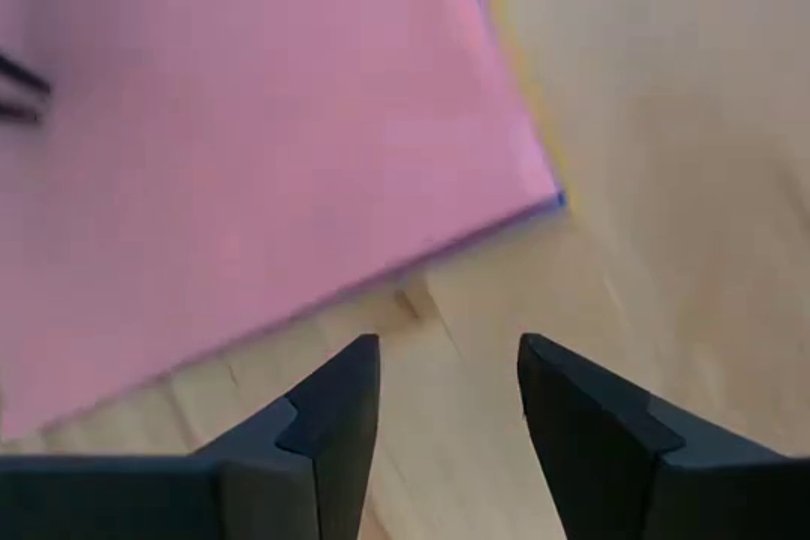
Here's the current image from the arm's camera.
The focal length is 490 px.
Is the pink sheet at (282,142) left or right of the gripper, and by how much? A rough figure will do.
left 5 cm
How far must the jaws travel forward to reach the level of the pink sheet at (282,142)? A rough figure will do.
7 cm
